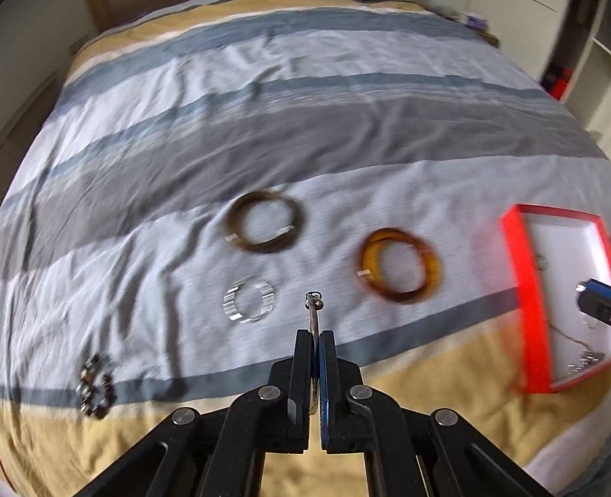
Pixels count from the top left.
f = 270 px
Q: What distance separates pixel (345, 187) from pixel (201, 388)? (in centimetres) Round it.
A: roughly 25 centimetres
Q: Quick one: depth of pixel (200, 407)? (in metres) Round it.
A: roughly 0.19 metres
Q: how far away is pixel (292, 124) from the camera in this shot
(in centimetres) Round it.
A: roughly 35 centimetres
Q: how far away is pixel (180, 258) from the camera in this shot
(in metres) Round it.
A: roughly 0.26 metres
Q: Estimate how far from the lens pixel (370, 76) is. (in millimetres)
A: roughly 430 millimetres
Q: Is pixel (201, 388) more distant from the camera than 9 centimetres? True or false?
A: true
